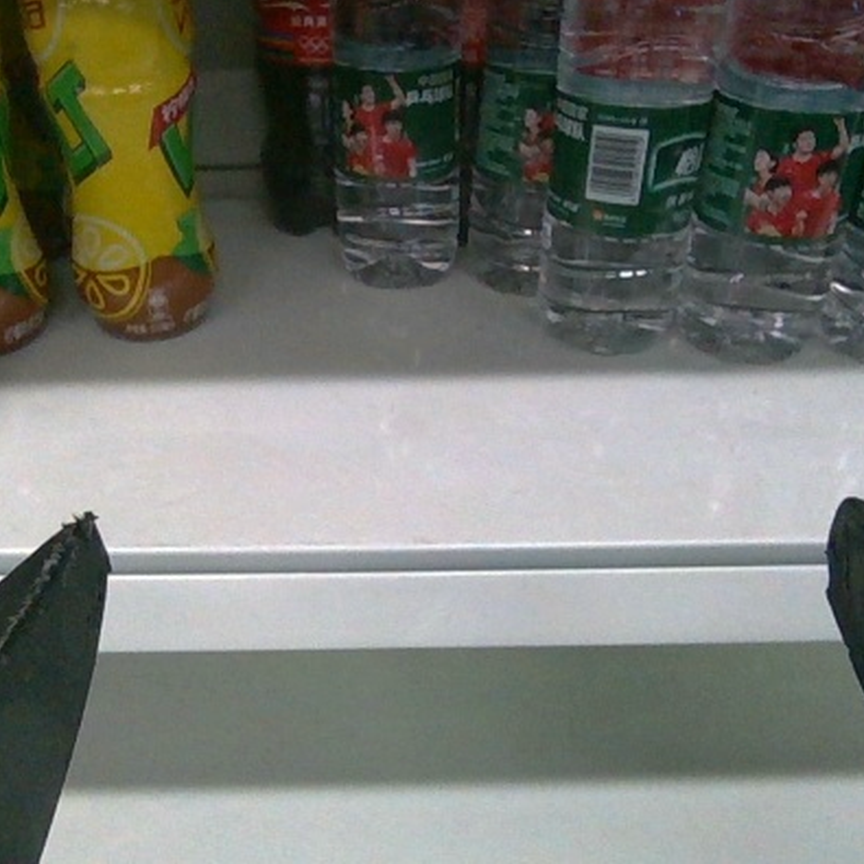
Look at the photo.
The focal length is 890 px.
Lining up the fingers on the bottle at column 641, row 12 means moving them 92 millimeters right and 13 millimeters up.
The approach depth from the fingertips to the bottle at column 641, row 12 is about 280 millimeters.
